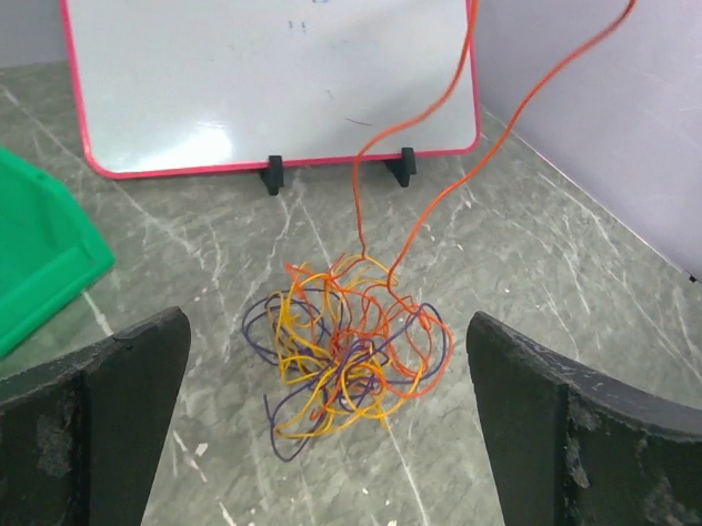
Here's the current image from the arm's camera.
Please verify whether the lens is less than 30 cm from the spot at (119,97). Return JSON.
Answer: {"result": false}
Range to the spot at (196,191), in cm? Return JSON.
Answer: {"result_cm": 46.3}
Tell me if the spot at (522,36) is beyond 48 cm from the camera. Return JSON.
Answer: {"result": true}
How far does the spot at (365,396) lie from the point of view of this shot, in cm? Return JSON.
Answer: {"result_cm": 38.3}
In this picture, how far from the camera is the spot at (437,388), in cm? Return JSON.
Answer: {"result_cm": 40.7}
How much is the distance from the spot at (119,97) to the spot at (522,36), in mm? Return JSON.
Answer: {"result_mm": 564}
